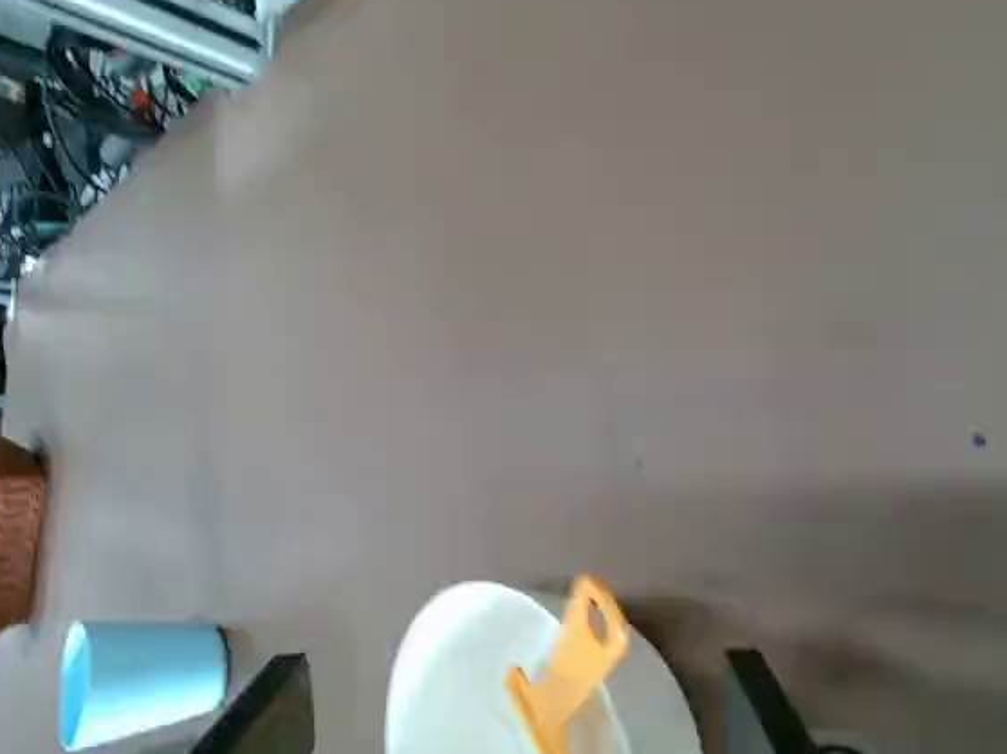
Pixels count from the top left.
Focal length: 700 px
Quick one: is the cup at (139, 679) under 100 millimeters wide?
Yes.

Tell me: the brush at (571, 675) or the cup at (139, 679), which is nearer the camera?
It's the brush.

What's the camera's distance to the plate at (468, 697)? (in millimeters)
Approximately 245 millimeters.

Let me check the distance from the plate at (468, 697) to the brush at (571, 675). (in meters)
That's roughly 0.061 meters.

